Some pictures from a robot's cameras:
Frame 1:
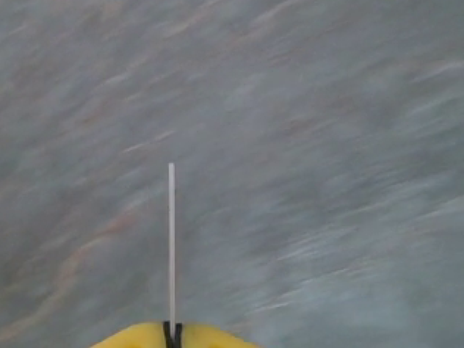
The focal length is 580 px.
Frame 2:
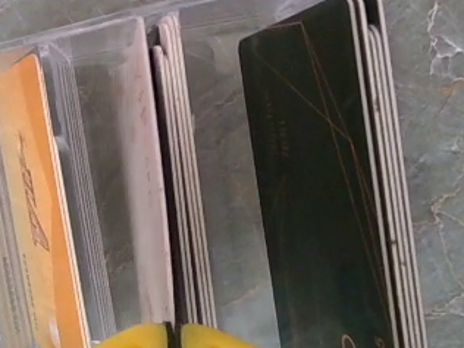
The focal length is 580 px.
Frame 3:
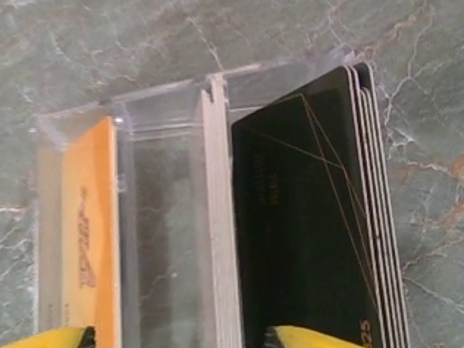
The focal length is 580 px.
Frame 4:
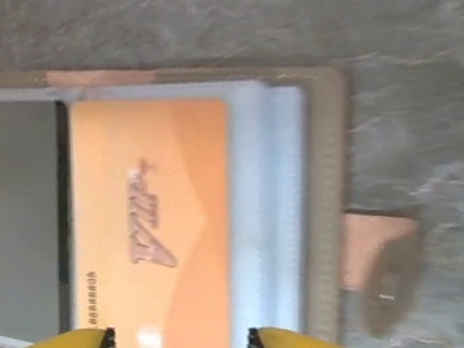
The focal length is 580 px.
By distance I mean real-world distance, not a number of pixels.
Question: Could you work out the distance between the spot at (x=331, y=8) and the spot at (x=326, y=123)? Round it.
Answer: 3 cm

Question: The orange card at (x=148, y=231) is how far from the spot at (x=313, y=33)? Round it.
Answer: 8 cm

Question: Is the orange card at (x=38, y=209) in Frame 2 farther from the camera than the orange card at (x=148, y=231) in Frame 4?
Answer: No

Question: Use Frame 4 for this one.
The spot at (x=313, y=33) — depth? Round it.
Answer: 16 cm

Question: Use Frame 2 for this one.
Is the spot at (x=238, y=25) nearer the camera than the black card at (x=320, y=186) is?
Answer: No

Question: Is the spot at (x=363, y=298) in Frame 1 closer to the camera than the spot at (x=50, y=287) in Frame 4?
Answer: No

